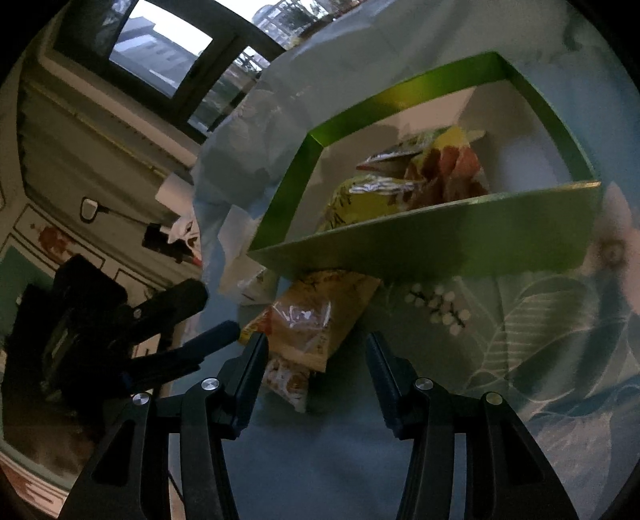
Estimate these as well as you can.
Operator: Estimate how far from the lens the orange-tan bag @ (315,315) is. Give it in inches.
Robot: 6.5 inches
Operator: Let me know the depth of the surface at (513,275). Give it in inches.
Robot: 4.6 inches
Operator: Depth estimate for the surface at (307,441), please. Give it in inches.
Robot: 6.2 inches
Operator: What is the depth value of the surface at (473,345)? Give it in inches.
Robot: 4.7 inches
